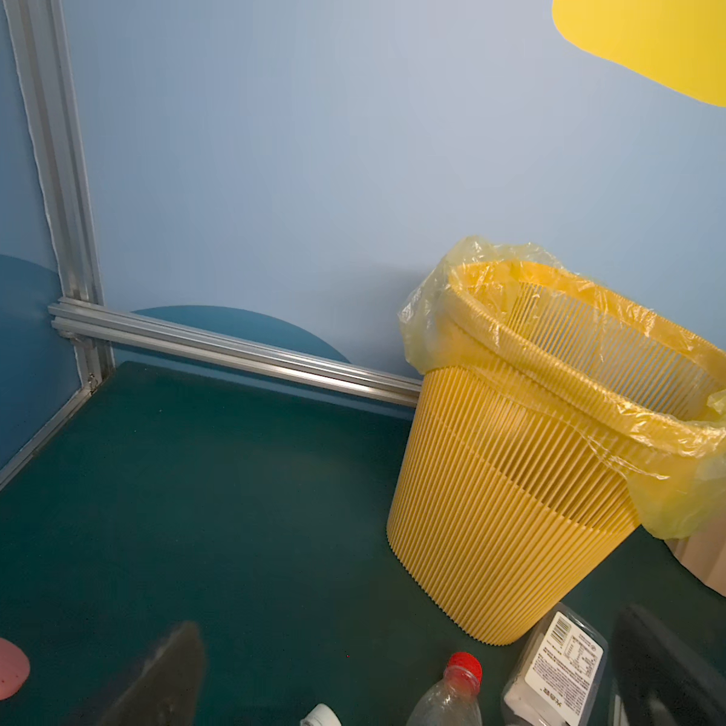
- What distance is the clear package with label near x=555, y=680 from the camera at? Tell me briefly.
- Around 37.1 cm.
